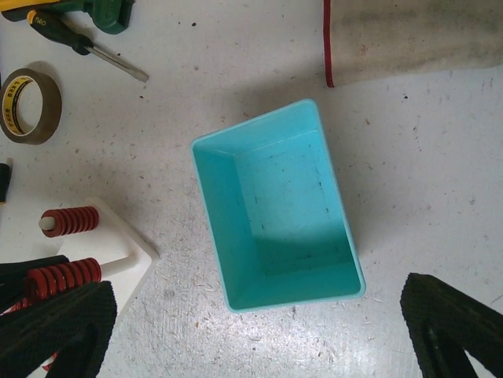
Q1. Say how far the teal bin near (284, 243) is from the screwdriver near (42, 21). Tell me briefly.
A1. Somewhere around 39.6 centimeters.

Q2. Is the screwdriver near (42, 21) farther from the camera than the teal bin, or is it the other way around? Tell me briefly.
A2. I'd go with the screwdriver.

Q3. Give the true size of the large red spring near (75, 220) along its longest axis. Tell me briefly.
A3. It measures roughly 5.6 centimeters.

